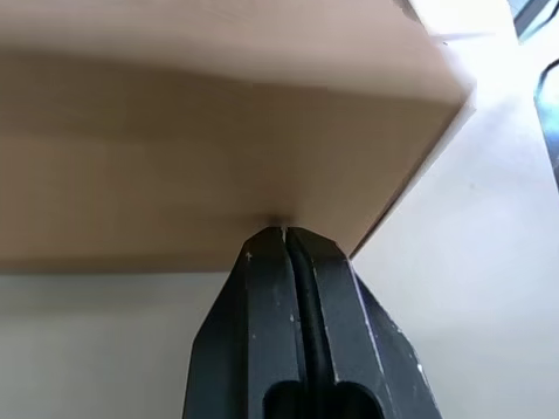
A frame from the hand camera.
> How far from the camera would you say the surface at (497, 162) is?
I'd say 179 millimeters.
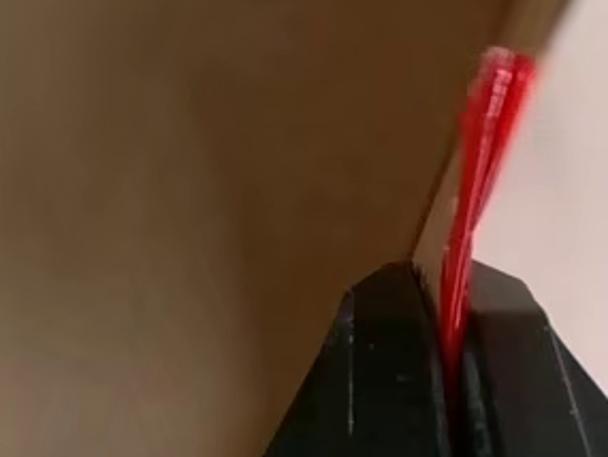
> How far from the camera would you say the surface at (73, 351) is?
I'd say 138 millimeters.
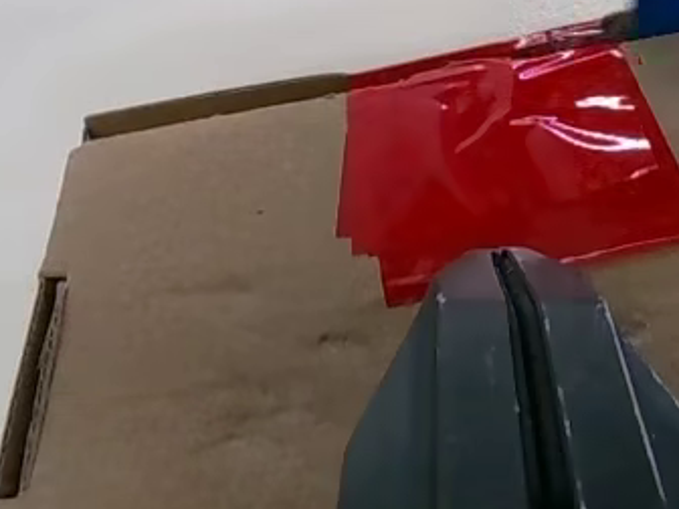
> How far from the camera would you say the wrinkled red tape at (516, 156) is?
I'd say 119 millimeters.
